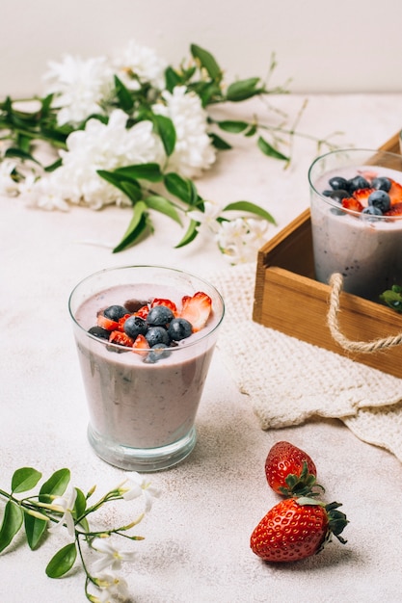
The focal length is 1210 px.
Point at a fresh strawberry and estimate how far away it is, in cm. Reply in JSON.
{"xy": [297, 530], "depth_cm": 62.0}
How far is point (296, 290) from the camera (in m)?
0.790
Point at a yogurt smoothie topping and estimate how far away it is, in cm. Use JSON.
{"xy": [152, 324], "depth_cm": 65.8}
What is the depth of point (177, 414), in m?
0.679
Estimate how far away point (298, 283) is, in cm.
78.5
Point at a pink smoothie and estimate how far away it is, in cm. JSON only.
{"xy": [139, 381], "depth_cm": 64.9}
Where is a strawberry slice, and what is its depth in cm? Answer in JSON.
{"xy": [197, 309], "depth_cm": 67.6}
